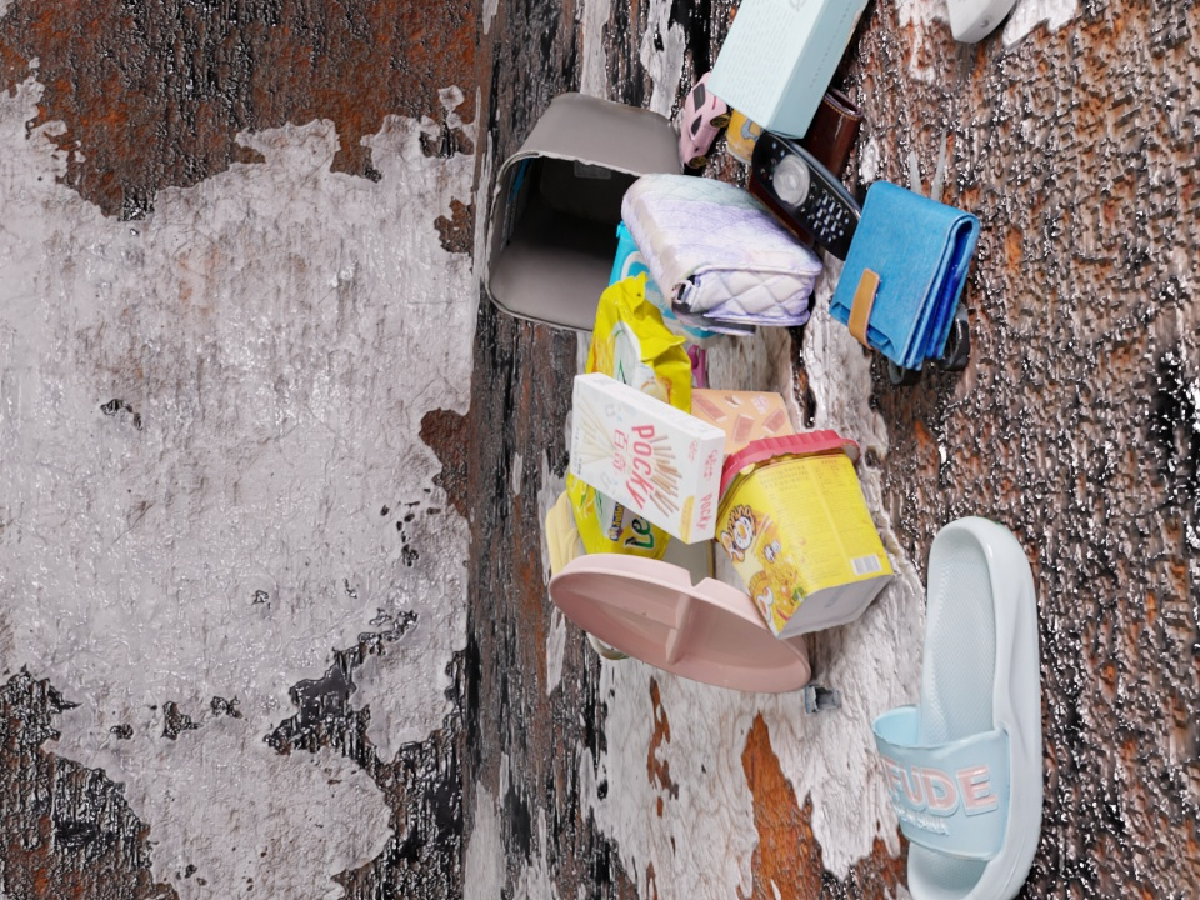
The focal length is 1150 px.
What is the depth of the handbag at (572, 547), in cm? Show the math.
Edges: (567, 491), (624, 659)
Actual span ≈ 17.8 cm
Span in the image = √((624 − 567)² + (659 − 491)²) = 177 px
Distance from the camera = focal length × actual span / span in the image = 1150 × 17.8 / 177 = 115.6 cm
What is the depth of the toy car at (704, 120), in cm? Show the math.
Edges: (705, 73), (692, 166)
Actual span ≈ 9.8 cm
Span in the image = √((705 − 692)² + (166 − 73)²) = 94 px
Distance from the camera = focal length × actual span / span in the image = 1150 × 9.8 / 94 = 119.9 cm
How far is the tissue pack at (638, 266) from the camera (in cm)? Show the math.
Edges: (617, 224), (713, 338)
Actual span ≈ 14.7 cm
Span in the image = √((713 − 617)² + (338 − 224)²) = 149 px
Distance from the camera = focal length × actual span / span in the image = 1150 × 14.7 / 149 = 113.5 cm
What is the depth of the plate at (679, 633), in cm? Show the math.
Edges: (550, 580), (811, 674)
Actual span ≈ 23.1 cm
Span in the image = √((811 − 550)² + (674 − 580)²) = 277 px
Distance from the camera = focal length × actual span / span in the image = 1150 × 23.1 / 277 = 95.9 cm
